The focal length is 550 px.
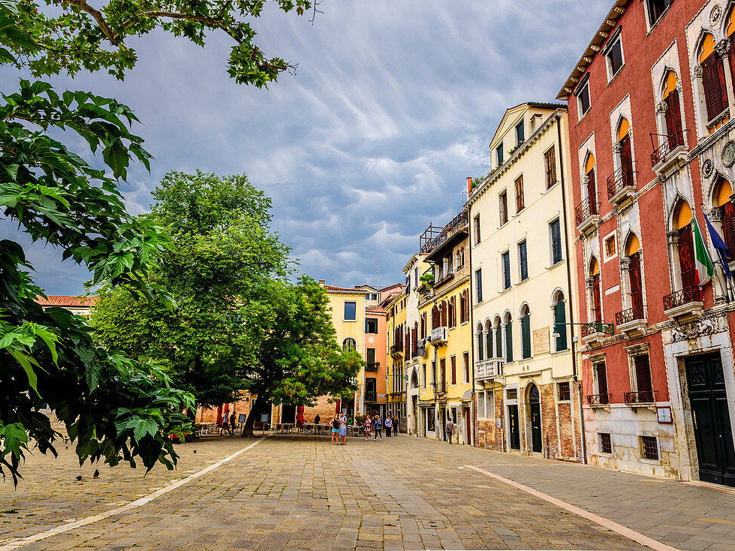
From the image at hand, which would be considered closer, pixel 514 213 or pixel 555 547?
pixel 555 547

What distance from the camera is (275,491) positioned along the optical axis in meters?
10.6

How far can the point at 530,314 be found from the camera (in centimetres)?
2496

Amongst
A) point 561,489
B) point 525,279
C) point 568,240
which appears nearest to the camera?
point 561,489

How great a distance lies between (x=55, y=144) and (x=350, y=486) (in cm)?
1007

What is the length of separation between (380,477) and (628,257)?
10313mm

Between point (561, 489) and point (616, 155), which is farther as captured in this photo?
point (616, 155)

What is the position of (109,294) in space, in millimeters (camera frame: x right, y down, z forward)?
(-12407, 925, 26661)

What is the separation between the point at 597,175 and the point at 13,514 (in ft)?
62.0

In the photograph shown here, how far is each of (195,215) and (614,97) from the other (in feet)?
70.9

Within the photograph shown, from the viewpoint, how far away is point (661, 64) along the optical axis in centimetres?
1534

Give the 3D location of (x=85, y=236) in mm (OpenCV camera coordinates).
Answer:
(-1916, -263, 3780)

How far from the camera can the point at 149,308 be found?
83.6 ft

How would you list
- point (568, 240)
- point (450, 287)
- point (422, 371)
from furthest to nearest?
point (422, 371) > point (450, 287) > point (568, 240)

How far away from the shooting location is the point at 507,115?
94.5ft

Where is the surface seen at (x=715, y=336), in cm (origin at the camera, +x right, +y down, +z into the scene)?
(806, 142, 1257)

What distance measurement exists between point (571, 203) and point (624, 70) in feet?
18.7

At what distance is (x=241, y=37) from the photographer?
6995 millimetres

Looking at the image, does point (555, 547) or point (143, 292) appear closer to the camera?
point (143, 292)

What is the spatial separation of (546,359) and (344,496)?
1514cm

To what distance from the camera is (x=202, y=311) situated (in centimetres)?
2663

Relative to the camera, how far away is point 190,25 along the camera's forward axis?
7012mm

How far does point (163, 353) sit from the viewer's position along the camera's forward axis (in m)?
25.7
